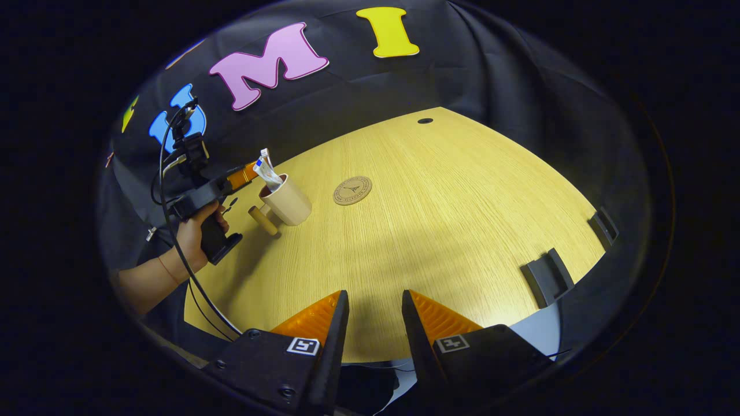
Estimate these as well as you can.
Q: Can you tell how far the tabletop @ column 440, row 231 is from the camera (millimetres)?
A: about 254 mm
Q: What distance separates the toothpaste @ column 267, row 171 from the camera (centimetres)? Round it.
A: about 31 cm
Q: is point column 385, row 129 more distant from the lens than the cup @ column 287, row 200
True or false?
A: true
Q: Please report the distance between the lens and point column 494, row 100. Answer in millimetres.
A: about 451 mm
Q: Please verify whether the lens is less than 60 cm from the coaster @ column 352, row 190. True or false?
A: true
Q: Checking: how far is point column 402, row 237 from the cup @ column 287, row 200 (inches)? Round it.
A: about 9 in
